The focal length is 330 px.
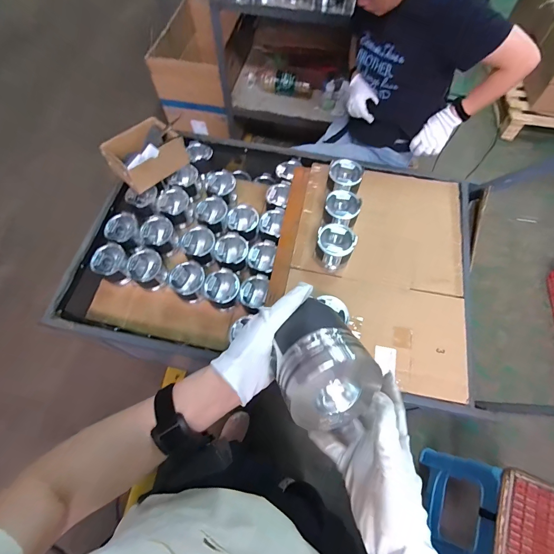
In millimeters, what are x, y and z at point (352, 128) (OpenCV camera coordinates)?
(274, -528, 1179)

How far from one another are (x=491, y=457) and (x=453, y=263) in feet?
3.356

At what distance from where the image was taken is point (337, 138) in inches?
49.41

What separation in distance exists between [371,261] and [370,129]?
487 mm

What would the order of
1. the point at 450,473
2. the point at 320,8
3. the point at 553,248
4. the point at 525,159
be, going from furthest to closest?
the point at 525,159
the point at 553,248
the point at 320,8
the point at 450,473

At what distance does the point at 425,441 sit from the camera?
1.326 m

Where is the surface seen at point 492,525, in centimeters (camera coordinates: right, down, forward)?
(57.1, 65.9, 81.4)

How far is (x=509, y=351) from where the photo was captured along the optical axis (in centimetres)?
161.6

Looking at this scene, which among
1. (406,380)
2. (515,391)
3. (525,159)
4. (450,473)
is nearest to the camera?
(406,380)

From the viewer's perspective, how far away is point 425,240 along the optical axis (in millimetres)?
988

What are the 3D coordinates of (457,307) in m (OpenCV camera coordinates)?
(0.475, 0.080, 0.833)

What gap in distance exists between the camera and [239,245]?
0.974 meters

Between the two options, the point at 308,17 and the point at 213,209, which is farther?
the point at 308,17

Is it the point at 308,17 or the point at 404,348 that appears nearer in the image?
the point at 404,348

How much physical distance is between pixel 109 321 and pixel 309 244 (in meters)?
0.651

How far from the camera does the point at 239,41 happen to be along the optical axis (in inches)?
65.74

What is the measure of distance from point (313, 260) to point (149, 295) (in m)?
0.517

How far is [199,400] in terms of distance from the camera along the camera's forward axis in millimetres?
343

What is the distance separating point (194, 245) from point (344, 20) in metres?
1.072

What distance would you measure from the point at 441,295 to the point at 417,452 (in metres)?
0.849

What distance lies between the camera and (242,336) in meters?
0.356

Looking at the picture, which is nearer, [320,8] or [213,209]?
[213,209]

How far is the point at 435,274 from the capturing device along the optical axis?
0.894 meters
